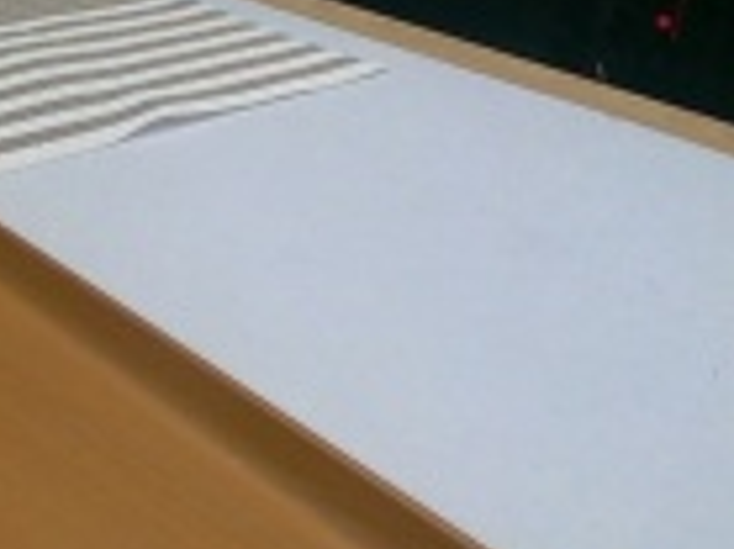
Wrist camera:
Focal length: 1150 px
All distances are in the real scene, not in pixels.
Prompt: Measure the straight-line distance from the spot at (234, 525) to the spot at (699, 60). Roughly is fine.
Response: Around 60 inches.

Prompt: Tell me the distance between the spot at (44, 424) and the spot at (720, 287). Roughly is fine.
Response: approx 9 inches

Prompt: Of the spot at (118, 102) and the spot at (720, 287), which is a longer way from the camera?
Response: Farther: the spot at (118, 102)

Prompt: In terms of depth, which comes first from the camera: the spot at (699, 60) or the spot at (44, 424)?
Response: the spot at (44, 424)

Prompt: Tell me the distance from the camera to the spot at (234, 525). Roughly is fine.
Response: Roughly 9 inches from the viewpoint.

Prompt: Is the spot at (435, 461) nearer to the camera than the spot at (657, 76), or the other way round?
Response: The spot at (435, 461), by the look of it.

